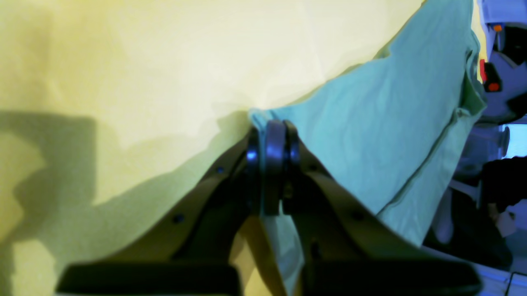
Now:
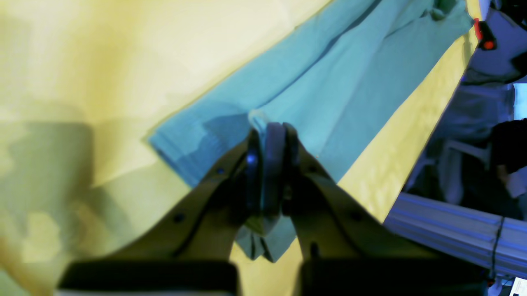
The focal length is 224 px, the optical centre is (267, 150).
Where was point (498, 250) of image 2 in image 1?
out of view
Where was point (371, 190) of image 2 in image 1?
hidden
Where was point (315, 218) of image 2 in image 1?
on the gripper
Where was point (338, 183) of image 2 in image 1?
hidden
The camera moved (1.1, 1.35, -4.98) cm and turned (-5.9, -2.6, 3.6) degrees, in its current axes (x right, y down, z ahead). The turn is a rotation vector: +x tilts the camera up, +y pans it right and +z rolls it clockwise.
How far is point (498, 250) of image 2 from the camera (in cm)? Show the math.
Match in image 1: out of view, so can't triangulate
Estimated depth ≈ 29.9 cm
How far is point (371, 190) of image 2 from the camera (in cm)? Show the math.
Match in image 1: hidden, so can't triangulate
Estimated depth ≈ 28.5 cm
